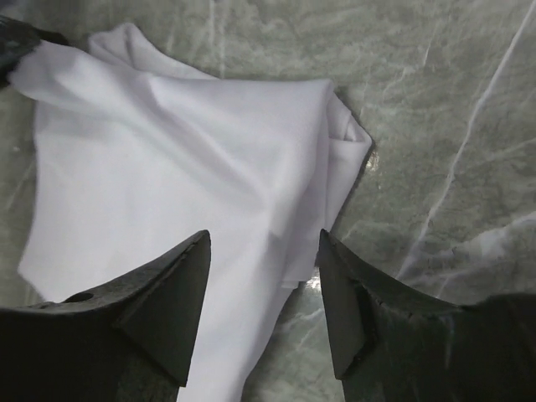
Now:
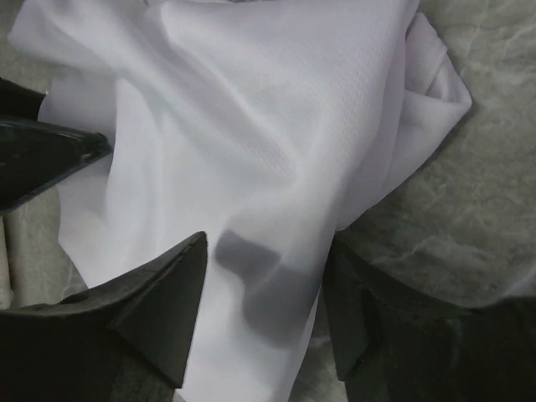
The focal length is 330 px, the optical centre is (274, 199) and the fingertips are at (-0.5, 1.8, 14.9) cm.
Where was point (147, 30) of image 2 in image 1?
[140, 93]
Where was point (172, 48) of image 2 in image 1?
[162, 110]
